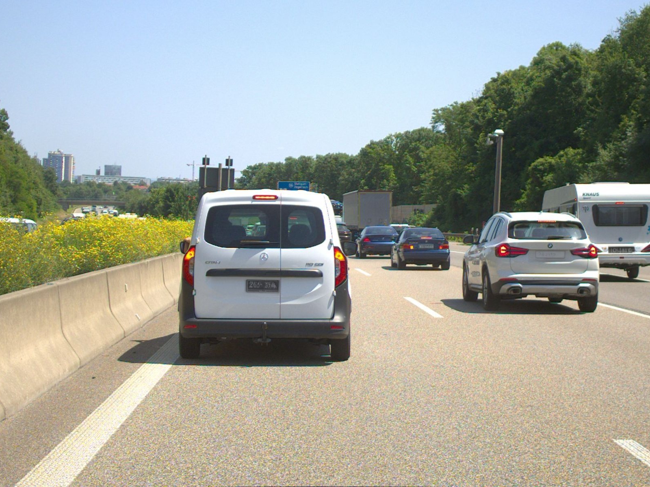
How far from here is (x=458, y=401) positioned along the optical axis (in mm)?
11605

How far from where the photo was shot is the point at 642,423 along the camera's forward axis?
34.2ft

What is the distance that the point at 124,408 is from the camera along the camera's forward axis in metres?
11.0

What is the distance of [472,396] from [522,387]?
2.60 feet

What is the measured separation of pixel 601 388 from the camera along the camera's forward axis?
41.3 feet

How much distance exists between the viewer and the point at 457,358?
15.3 metres

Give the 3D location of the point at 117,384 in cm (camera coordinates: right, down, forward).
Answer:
(-186, 126, 1249)

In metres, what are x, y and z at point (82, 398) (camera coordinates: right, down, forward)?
(-2.03, 1.29, 11.62)

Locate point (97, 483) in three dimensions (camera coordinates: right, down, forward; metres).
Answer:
(-1.30, 1.36, 7.95)

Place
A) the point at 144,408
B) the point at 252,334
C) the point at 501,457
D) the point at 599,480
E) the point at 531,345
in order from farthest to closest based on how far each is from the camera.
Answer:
the point at 531,345
the point at 252,334
the point at 144,408
the point at 501,457
the point at 599,480

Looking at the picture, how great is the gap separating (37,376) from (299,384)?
2549mm

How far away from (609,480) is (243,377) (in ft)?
18.3

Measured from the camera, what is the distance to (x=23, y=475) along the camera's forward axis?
8143mm

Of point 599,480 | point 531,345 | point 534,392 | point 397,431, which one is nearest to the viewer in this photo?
point 599,480

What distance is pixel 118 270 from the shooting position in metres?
17.4

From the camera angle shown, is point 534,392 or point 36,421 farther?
point 534,392

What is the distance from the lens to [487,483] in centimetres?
809

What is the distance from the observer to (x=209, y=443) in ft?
30.5

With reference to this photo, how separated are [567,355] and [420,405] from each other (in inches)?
191

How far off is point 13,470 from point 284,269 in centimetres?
558

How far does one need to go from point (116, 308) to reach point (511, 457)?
8.53 meters

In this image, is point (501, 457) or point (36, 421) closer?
point (501, 457)

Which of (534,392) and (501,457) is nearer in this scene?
(501,457)
